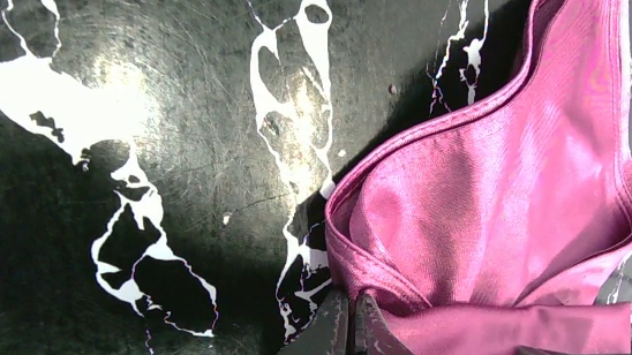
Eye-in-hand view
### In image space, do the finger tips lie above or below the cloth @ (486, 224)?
below

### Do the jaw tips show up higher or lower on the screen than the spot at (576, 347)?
higher

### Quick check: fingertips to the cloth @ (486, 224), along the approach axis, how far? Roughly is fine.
around 4 centimetres

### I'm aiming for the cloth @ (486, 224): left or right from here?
right

